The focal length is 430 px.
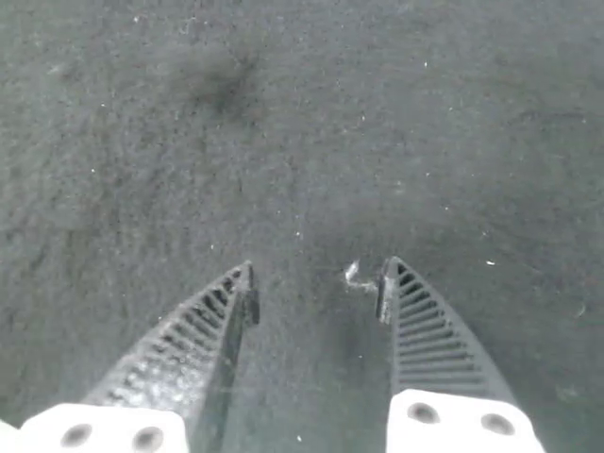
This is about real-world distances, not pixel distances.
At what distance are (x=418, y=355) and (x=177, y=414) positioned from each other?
5.1 centimetres

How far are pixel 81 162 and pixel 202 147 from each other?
0.162 feet

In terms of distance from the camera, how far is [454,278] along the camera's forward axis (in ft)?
0.49

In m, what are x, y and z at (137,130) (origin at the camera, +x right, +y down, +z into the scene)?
(-0.064, -0.036, 0.173)

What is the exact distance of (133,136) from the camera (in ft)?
0.57

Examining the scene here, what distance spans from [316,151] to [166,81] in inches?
2.73

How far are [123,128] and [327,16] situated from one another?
95 mm

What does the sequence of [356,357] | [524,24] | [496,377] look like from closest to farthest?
[496,377] < [356,357] < [524,24]

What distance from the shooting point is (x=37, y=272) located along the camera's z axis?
0.537ft

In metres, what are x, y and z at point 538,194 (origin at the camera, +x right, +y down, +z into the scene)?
(0.086, -0.009, 0.153)

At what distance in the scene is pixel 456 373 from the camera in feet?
0.29

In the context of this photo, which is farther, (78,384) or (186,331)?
(78,384)

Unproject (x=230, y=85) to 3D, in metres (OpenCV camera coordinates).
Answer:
(-0.027, -0.055, 0.173)

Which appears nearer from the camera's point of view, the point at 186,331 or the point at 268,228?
the point at 186,331

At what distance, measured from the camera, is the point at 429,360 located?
0.09 meters

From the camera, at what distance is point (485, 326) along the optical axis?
14.5cm

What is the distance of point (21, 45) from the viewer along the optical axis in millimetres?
188

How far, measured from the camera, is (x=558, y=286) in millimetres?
145

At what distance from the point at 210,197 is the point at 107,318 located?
0.190 ft

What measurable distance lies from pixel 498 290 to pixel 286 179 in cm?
8.4

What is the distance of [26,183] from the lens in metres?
0.17

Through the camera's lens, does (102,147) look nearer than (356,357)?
No

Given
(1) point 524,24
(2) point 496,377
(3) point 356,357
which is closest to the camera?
(2) point 496,377
